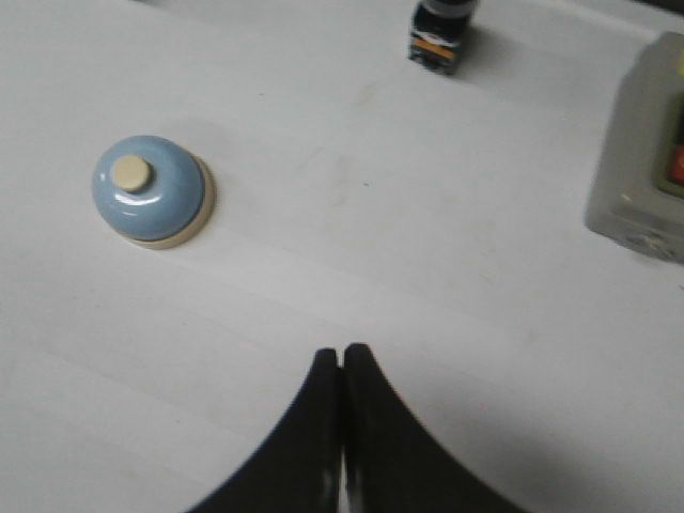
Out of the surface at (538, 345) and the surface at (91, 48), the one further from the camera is the surface at (91, 48).
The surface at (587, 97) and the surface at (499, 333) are 0.156 m apart.
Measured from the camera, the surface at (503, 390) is 0.291 m away.
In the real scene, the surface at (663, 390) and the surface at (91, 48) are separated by 0.397 m, point to point.
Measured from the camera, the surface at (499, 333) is 0.297 m away.
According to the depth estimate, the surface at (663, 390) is 0.289 m from the camera.
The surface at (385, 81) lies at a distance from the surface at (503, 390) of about 0.196 m.
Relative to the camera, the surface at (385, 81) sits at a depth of 0.331 m.
